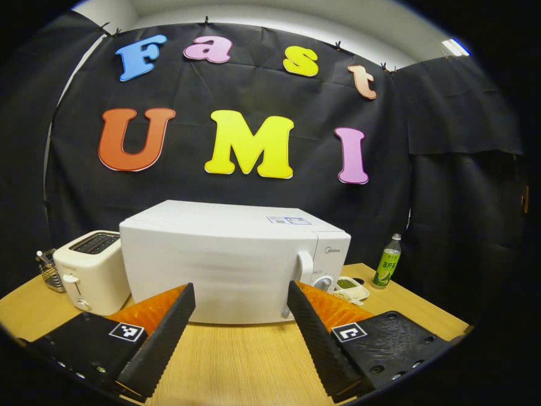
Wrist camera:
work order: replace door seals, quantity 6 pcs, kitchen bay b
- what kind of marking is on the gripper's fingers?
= each one has a square black and white marker on it, like a simple barcode tag.
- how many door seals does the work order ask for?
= 6 pcs
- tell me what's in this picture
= a two-fingered gripper faces a wooden table with kitchen appliances on it, in front of a black backdrop with big colourful letters.
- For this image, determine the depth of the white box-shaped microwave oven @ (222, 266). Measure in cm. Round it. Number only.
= 28
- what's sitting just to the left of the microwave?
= a white toaster is next to it on the left.
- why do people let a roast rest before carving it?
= resting helps the meat hold on to its juices when it's cut.
